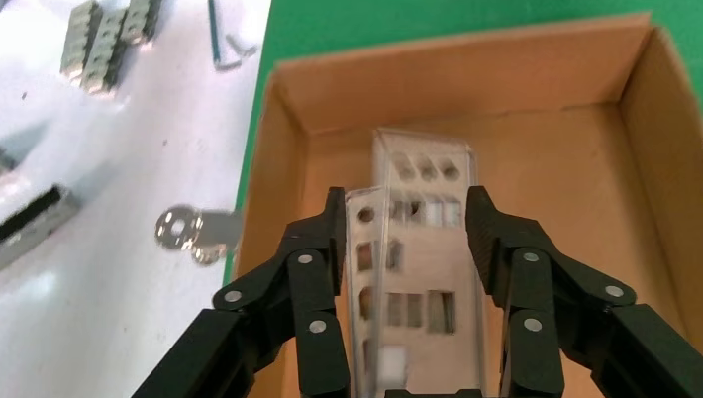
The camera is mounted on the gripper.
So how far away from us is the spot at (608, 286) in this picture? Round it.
0.10 m

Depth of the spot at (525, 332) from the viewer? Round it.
0.09 m

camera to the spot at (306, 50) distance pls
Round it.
0.28 m

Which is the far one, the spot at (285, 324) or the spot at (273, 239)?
the spot at (273, 239)

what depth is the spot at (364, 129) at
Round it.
0.25 m

